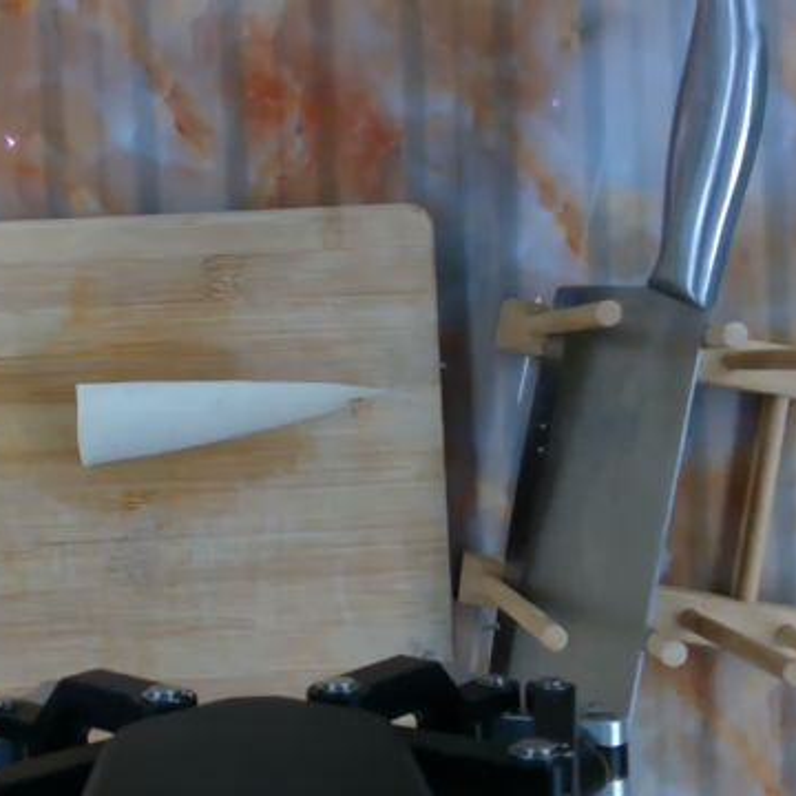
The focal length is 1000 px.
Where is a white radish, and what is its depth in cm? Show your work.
Pixel: (147, 419)
Edge pixels: (77, 426), (342, 407)
Apparent size = √((342 − 77)² + (426 − 407)²) = 266 px
Real size ≈ 11.2 cm
Distance from the camera = focal length × real size ÷ apparent size = 1000 × 11.2 ÷ 266 = 42.1 cm
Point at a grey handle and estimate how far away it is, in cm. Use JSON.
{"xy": [721, 100], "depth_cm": 35.8}
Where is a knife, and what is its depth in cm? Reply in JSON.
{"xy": [613, 399], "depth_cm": 39.4}
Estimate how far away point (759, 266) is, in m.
0.450
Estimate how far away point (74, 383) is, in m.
0.427
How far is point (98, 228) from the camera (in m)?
0.428
